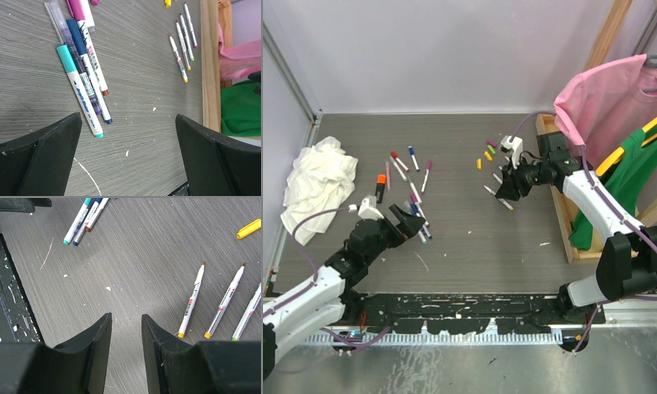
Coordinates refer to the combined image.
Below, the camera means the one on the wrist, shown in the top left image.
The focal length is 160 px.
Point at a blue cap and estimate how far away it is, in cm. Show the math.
Pixel: (75, 34)
Endpoints: (70, 19), (82, 54)
Apparent size = sqrt((82 - 70)**2 + (54 - 19)**2) = 37 px
Real size ~ 4.1 cm
Depth = focal length * real size / apparent size = 160 * 4.1 / 37 = 17.7 cm
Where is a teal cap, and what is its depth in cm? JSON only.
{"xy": [65, 57], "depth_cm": 18.0}
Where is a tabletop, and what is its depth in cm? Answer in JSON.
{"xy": [142, 82], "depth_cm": 29.7}
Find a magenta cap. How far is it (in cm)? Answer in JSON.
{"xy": [77, 8], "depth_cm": 19.2}
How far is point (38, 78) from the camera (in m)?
0.167
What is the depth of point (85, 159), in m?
0.205
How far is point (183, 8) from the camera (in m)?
0.441
